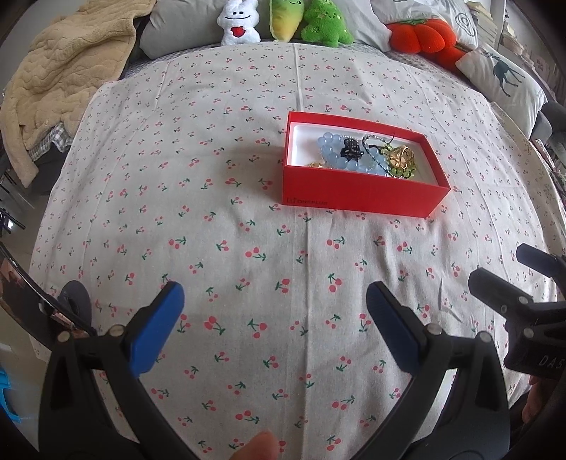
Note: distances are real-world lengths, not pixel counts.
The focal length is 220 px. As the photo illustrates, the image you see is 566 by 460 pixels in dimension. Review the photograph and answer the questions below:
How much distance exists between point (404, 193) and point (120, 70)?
2.724ft

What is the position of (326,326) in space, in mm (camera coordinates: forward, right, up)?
(161, 43, -85)

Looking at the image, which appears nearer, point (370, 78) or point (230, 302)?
point (230, 302)

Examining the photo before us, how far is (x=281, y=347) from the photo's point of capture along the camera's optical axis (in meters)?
0.153

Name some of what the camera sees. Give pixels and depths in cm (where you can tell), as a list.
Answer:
- red box (357,198): 20.3 cm
- black hair clip (351,149): 20.0 cm
- blue bead bracelet (331,149)
- beige blanket (60,81)
- gold ornament (402,157): 21.0 cm

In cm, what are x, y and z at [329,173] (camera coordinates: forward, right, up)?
(18.0, 4.8, 4.2)

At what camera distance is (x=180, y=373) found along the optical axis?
14.0cm

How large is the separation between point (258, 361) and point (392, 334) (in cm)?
11.6

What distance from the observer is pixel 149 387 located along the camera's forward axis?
13.0cm

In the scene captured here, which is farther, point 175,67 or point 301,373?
point 175,67

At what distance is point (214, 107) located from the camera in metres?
0.313

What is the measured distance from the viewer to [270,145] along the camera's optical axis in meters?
0.267

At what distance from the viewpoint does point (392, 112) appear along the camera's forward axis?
31.0 centimetres

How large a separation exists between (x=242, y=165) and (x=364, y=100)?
0.262 m

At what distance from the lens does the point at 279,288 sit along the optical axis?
0.596 feet

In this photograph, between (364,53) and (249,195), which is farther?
(364,53)

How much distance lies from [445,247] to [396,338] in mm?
194

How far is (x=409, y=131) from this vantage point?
0.214 meters
